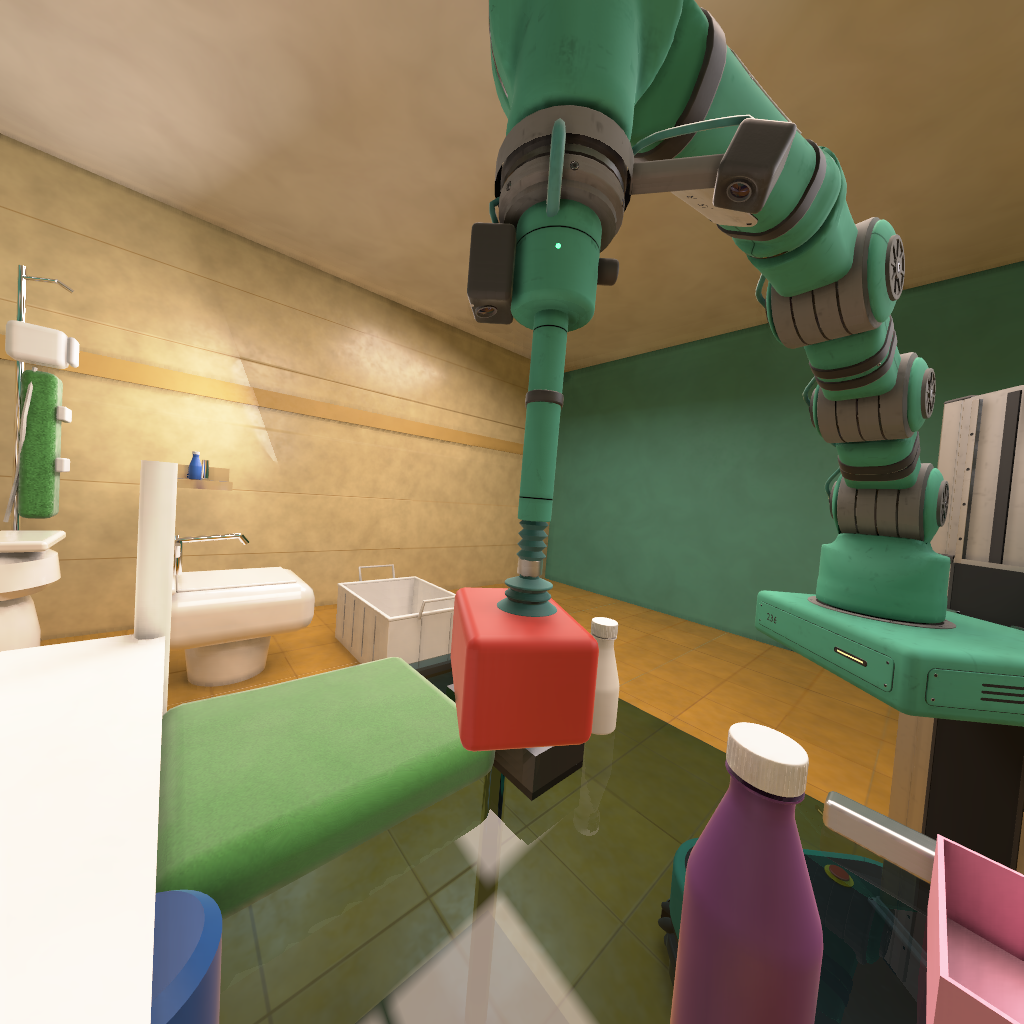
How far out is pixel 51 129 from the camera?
1.836 meters

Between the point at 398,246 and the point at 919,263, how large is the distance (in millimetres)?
3213

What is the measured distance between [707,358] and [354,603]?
3548 millimetres

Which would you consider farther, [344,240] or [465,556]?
[465,556]

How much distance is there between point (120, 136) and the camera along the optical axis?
1843 mm

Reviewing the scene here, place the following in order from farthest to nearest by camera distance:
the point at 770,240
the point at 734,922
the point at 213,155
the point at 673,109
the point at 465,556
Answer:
the point at 465,556 → the point at 213,155 → the point at 770,240 → the point at 673,109 → the point at 734,922

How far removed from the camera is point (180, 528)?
2460 mm

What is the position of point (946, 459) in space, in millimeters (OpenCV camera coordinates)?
(792, -96, 691)

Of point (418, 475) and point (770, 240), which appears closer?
point (770, 240)

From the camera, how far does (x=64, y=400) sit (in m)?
2.092

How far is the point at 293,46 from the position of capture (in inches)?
55.06

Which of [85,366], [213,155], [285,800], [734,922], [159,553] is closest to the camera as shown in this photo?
[734,922]

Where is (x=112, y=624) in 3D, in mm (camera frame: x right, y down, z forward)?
(-2414, 680, 2291)

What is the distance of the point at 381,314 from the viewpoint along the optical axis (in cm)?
319.8

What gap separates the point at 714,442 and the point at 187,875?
3.834m

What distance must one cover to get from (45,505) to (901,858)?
2.991 meters

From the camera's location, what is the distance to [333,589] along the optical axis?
3130 millimetres

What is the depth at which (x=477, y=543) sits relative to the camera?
13.402ft

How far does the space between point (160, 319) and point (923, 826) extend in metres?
3.743

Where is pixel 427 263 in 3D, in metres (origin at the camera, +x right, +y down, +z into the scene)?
(-0.596, -1.754, 2.676)

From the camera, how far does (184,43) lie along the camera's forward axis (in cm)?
141.8

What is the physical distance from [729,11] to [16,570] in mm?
3096

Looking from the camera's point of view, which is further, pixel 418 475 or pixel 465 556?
pixel 465 556
